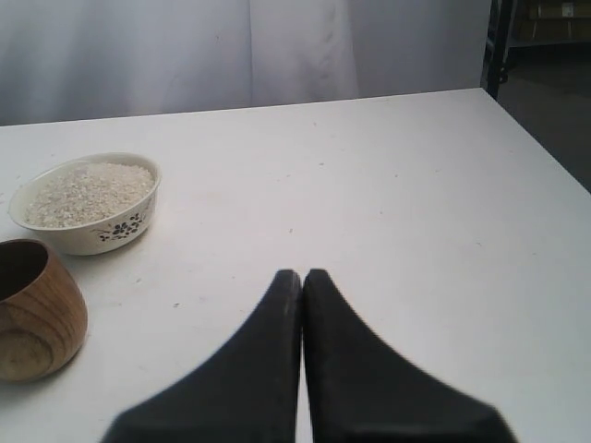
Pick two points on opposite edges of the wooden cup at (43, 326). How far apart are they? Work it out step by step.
Real span ≈ 8.5 cm
Edge pixels: (43, 245), (43, 377)
Span in the image = 377 - 245 = 132 px
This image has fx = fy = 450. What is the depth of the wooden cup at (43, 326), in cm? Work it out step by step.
Depth = focal length × real span / span in the image = 450 × 8.5 / 132 = 29.0 cm
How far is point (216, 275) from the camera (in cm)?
38.2
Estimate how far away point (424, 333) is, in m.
0.32
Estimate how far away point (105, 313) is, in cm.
35.4
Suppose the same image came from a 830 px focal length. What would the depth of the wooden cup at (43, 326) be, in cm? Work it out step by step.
Depth = focal length × real span / span in the image = 830 × 8.5 / 132 = 53.4 cm
